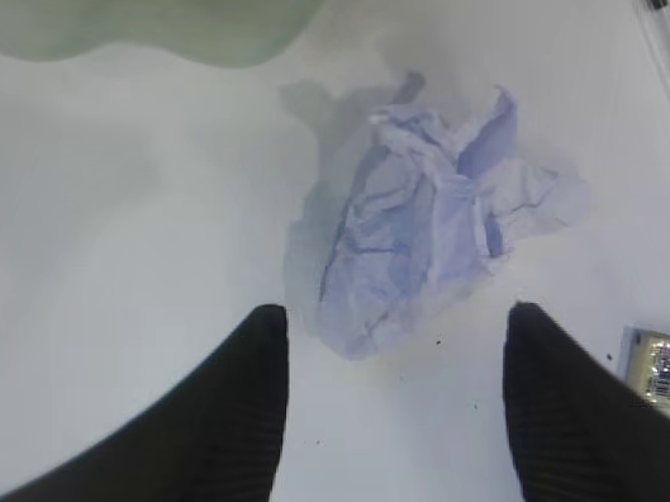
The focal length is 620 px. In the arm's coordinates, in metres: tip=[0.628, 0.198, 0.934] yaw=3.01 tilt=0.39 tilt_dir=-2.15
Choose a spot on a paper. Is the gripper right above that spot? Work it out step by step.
Paper: at (424, 219)
Where the gripper would land: (336, 258)
Error right in the image ≈ 0.031 m
Error up in the image ≈ 0.016 m
Image right, in the arm's axes = (cos(yaw), sin(yaw)) = (cos(3.01), sin(3.01)) = (-0.991, 0.131)
Image up, in the arm's axes = (-sin(yaw), cos(yaw)) = (-0.131, -0.991)
Move = error right × image right + error up × image up = 0.031 × (-0.991, 0.131) + 0.016 × (-0.131, -0.991) = (-0.033, -0.012) m
New position = tip + move = (0.628, 0.198) + (-0.033, -0.012) = (0.595, 0.186) m
Length of the move = √((-0.033)² + (-0.012)²) = 0.035 m
Lined up (within 0.02 m)? 0.035 ≥ 0.02, so no
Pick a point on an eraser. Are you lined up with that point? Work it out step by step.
Eraser: at (652, 366)
Where the gripper would land: (336, 258)
Error right in the image ≈ 0.152 m
Error up in the image ≈ -0.057 m
Image right, in the arm's axes = (cos(yaw), sin(yaw)) = (cos(3.01), sin(3.01)) = (-0.991, 0.131)
Image up, in the arm's axes = (-sin(yaw), cos(yaw)) = (-0.131, -0.991)
Move = error right × image right + error up × image up = 0.152 × (-0.991, 0.131) + (-0.057) × (-0.131, -0.991) = (-0.143, 0.076) m
New position = tip + move = (0.628, 0.198) + (-0.143, 0.076) = (0.485, 0.274) m
Length of the move = √((-0.143)² + 0.076²) = 0.162 m
Lined up (within 0.02 m)? 0.162 ≥ 0.02, so no
